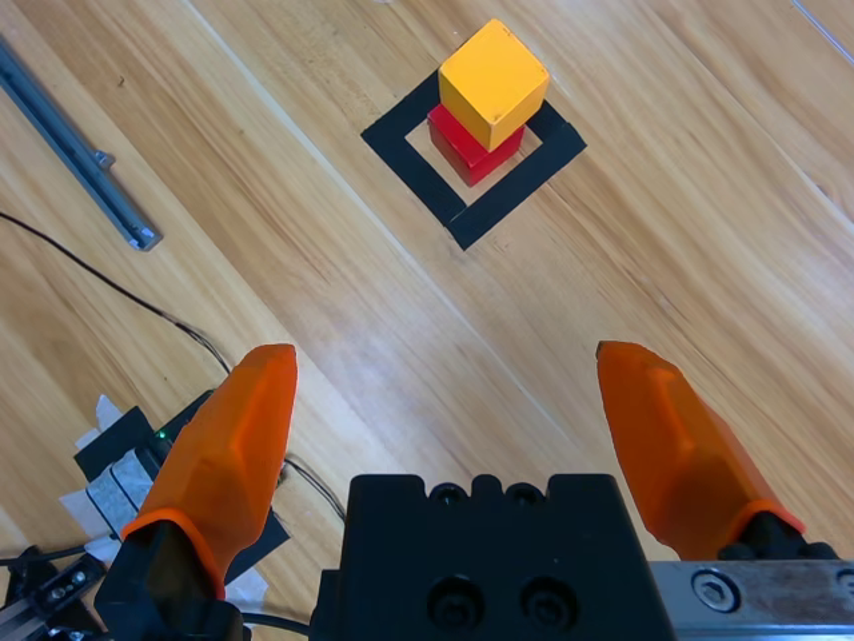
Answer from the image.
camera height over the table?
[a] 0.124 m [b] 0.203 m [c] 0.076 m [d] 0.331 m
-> [d] 0.331 m
